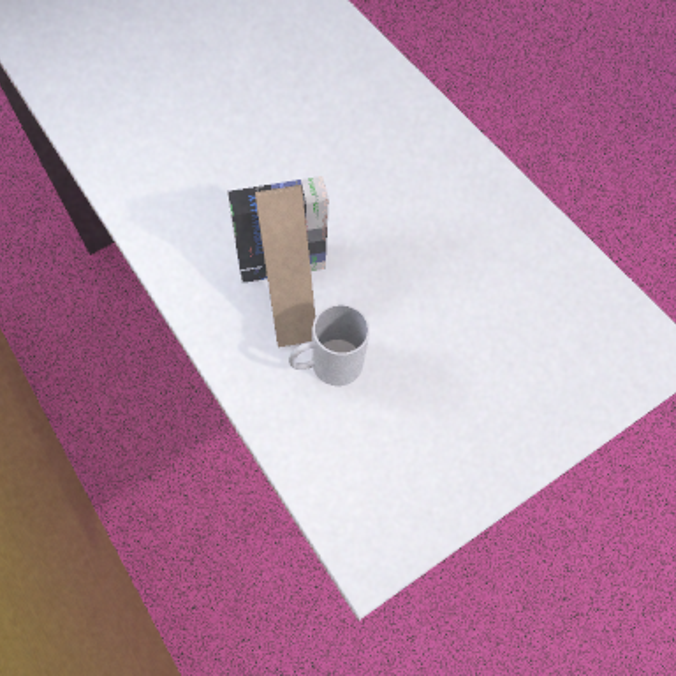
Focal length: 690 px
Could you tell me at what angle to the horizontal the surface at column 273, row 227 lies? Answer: 58°
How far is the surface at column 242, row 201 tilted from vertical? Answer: 90°
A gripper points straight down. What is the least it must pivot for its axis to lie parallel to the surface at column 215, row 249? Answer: 90°
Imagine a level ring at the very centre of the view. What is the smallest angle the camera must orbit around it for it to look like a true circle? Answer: 25°
